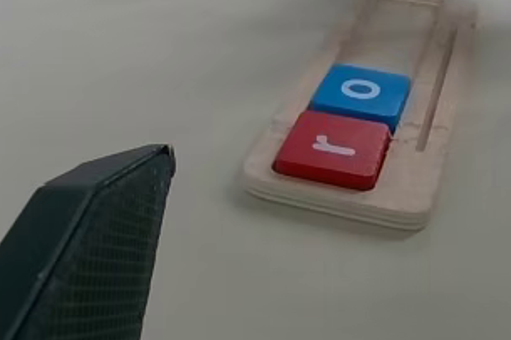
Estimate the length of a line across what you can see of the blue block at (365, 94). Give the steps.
Actual size ≈ 3.4 cm
Endpoints: (322, 83), (403, 104)
Size in the image = √((403 - 322)² + (104 - 83)²) = 84 px
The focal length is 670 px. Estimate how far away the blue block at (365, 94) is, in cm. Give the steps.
Depth = focal length · actual size / size in the image = 670 · 3.4 / 84 = 27.1 cm
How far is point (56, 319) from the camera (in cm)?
6.3
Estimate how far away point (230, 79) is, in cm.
30.6
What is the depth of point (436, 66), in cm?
31.7
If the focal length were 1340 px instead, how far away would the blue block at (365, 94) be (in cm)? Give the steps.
Depth = focal length · actual size / size in the image = 1340 · 3.4 / 84 = 54.2 cm
